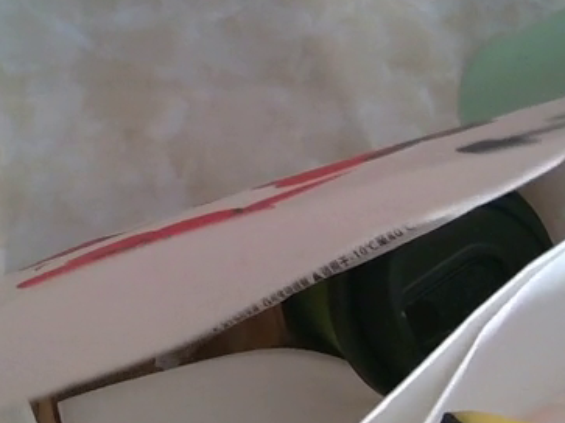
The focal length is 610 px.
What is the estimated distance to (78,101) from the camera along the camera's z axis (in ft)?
0.950

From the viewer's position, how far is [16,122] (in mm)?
277

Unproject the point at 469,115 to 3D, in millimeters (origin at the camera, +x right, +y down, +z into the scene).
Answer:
(111, -57, 379)

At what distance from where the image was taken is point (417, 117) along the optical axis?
37.0 centimetres

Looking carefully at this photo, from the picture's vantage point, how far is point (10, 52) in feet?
0.914

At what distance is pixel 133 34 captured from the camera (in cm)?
30.4

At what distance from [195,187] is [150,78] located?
0.060m

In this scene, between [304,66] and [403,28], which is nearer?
[304,66]

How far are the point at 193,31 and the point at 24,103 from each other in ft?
0.311

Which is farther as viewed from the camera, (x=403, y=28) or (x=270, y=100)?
(x=403, y=28)

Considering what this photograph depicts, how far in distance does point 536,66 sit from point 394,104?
0.076m

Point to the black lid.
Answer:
[433, 288]

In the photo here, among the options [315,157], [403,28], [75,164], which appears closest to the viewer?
[75,164]

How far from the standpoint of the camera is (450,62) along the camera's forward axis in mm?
384

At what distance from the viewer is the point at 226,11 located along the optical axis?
1.070 ft

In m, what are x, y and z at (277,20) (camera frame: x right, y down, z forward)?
(-0.003, -0.105, 0.338)

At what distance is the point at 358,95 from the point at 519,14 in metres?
0.136

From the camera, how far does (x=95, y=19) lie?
0.297 meters
